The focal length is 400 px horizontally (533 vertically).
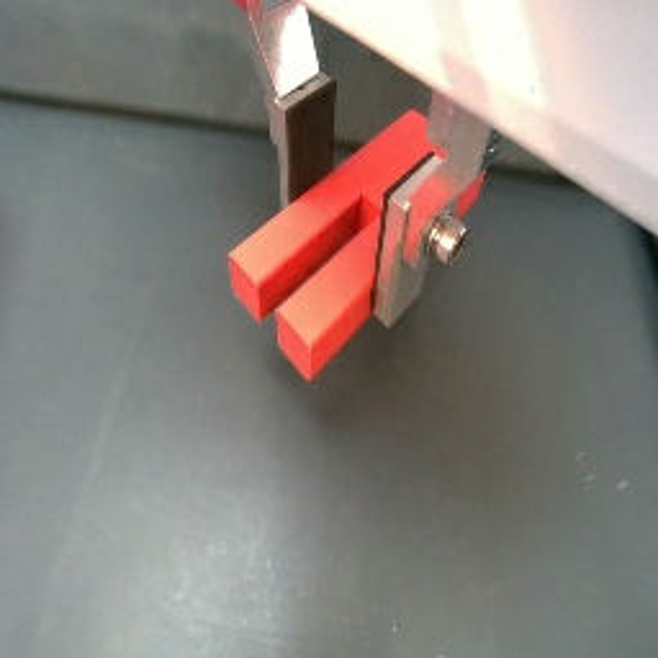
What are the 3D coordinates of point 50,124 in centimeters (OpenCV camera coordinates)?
(-16.2, -9.3, 23.7)

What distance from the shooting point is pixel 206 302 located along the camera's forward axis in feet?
0.62

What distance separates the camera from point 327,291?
132 millimetres

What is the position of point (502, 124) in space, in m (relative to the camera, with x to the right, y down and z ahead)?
(0.032, -0.028, 0.071)

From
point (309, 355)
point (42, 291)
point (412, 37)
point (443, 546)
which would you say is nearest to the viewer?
point (412, 37)

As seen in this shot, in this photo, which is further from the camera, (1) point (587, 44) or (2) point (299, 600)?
(2) point (299, 600)

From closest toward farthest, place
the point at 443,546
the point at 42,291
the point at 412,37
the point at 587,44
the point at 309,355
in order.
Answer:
the point at 587,44, the point at 412,37, the point at 309,355, the point at 443,546, the point at 42,291

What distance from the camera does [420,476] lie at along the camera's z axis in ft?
0.51

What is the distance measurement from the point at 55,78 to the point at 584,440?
312 millimetres

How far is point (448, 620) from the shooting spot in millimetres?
136

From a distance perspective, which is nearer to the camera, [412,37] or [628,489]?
[412,37]

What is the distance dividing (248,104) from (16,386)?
6.16 inches

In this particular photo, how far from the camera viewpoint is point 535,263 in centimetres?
20.6

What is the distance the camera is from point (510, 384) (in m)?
0.18

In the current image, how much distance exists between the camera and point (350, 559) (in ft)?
0.47

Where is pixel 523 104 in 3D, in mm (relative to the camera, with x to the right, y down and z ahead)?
(34, -29, 67)

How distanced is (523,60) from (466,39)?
0.01 m

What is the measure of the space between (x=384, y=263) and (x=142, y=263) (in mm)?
129

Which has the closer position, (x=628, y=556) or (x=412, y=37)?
(x=412, y=37)

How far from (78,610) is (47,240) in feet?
0.45

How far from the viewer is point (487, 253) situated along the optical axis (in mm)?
208

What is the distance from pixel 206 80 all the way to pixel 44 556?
0.19 meters

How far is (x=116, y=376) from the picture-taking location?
0.17m
